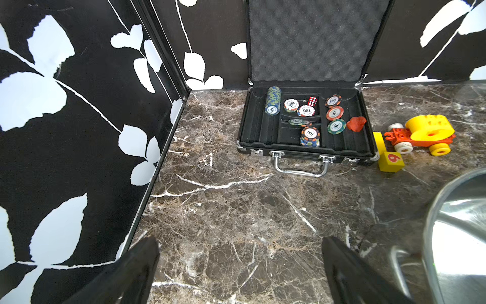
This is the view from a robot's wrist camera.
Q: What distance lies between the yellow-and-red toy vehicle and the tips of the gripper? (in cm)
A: 44.4
